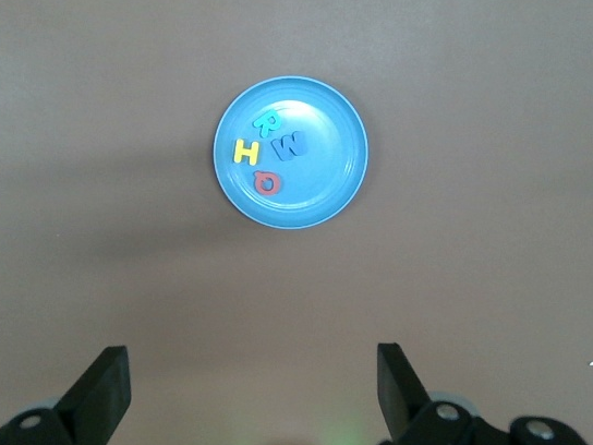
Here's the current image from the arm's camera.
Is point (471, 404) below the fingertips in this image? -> yes
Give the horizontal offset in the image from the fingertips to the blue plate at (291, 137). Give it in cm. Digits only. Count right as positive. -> +2.6
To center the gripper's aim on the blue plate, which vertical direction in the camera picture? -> up
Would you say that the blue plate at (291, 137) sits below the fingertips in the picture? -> no
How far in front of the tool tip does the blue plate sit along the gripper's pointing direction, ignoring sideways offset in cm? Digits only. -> 39.8
